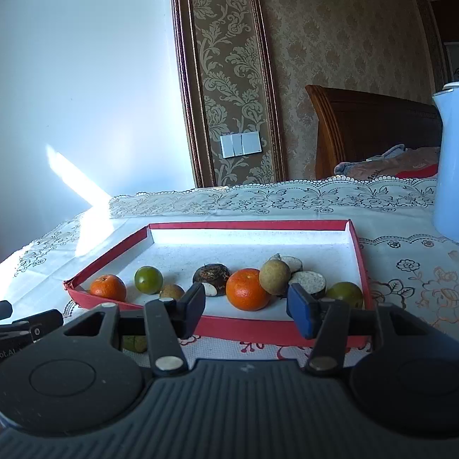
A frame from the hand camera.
Width-wise, the tan fruit located at (274, 276) comes in at 2.6 cm.
The camera's distance to the orange located at (245, 293) comes out to 23.1 cm.
The z-distance from the camera to the tan fruit located at (274, 276) is 21.8 cm.
